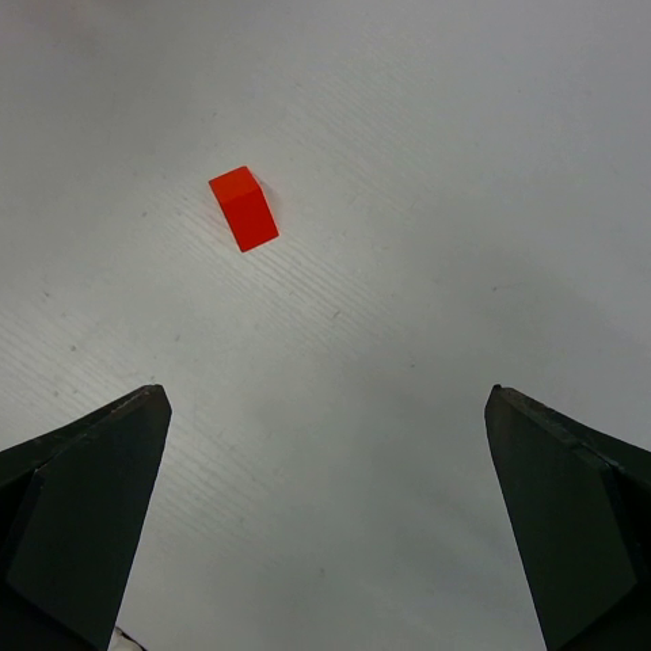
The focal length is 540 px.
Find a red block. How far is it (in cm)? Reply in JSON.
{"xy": [239, 195], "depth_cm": 29.6}
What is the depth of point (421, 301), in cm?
32.0
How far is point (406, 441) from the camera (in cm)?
31.3
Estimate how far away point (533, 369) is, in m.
0.321
